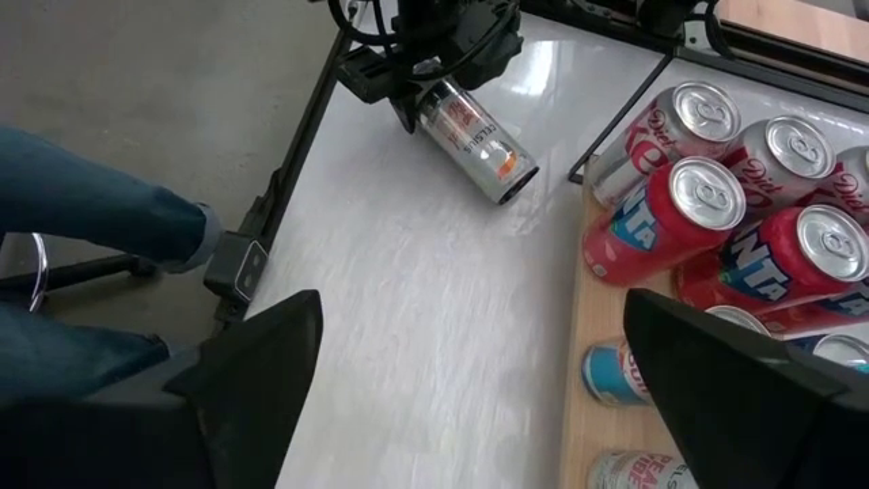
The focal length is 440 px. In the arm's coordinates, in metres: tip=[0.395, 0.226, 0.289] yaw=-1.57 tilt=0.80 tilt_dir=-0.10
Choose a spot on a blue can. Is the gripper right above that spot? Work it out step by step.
Blue can: at (614, 382)
Spot straight below the gripper: (409, 410)
Error right in the image ~ 0.138 m
Error up in the image ~ 0.012 m
Image right, in the arm's axes = (cos(yaw), sin(yaw)) = (cos(-1.57), sin(-1.57)) = (0.001, -1.000)
Image up, in the arm's axes = (-sin(yaw), cos(yaw)) = (1.000, 0.001)
Move = error right * image right + error up * image up = 0.138 * (0.001, -1.000) + 0.012 * (1.000, 0.001) = (0.012, -0.138) m
New position = tip + move = (0.395, 0.226) + (0.012, -0.138) = (0.407, 0.088) m
Length of the move = sqrt(0.012**2 + (-0.138)**2) = 0.139 m
Lined up (within 0.02 m)? 0.139 >= 0.02, so no
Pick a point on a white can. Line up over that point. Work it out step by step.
White can: at (622, 469)
Spot straight below the gripper: (409, 410)
Error right in the image ~ 0.140 m
Error up in the image ~ -0.042 m
Image right, in the arm's axes = (cos(yaw), sin(yaw)) = (cos(-1.57), sin(-1.57)) = (0.001, -1.000)
Image up, in the arm's axes = (-sin(yaw), cos(yaw)) = (1.000, 0.001)
Move = error right * image right + error up * image up = 0.140 * (0.001, -1.000) + (-0.042) * (1.000, 0.001) = (-0.042, -0.140) m
New position = tip + move = (0.395, 0.226) + (-0.042, -0.140) = (0.353, 0.086) m
Length of the move = sqrt((-0.042)**2 + (-0.140)**2) = 0.146 m
Lined up before the move (within 0.02 m)? 0.146 >= 0.02, so no
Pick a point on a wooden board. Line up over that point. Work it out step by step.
Wooden board: at (602, 427)
Spot straight below the gripper: (409, 410)
Error right in the image ~ 0.148 m
Error up in the image ~ -0.015 m
Image right, in the arm's axes = (cos(yaw), sin(yaw)) = (cos(-1.57), sin(-1.57)) = (0.001, -1.000)
Image up, in the arm's axes = (-sin(yaw), cos(yaw)) = (1.000, 0.001)
Move = error right * image right + error up * image up = 0.148 * (0.001, -1.000) + (-0.015) * (1.000, 0.001) = (-0.015, -0.148) m
New position = tip + move = (0.395, 0.226) + (-0.015, -0.148) = (0.380, 0.078) m
Length of the move = sqrt((-0.015)**2 + (-0.148)**2) = 0.149 m
Lined up before the move (within 0.02 m)? 0.149 >= 0.02, so no
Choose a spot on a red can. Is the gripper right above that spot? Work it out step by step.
Red can: at (674, 219)
Spot straight below the gripper: (409, 410)
Error right in the image ~ 0.160 m
Error up in the image ~ 0.104 m
Image right, in the arm's axes = (cos(yaw), sin(yaw)) = (cos(-1.57), sin(-1.57)) = (0.001, -1.000)
Image up, in the arm's axes = (-sin(yaw), cos(yaw)) = (1.000, 0.001)
Move = error right * image right + error up * image up = 0.160 * (0.001, -1.000) + 0.104 * (1.000, 0.001) = (0.104, -0.160) m
New position = tip + move = (0.395, 0.226) + (0.104, -0.160) = (0.499, 0.066) m
Length of the move = sqrt(0.104**2 + (-0.160)**2) = 0.191 m
Lined up (within 0.02 m)? 0.191 >= 0.02, so no
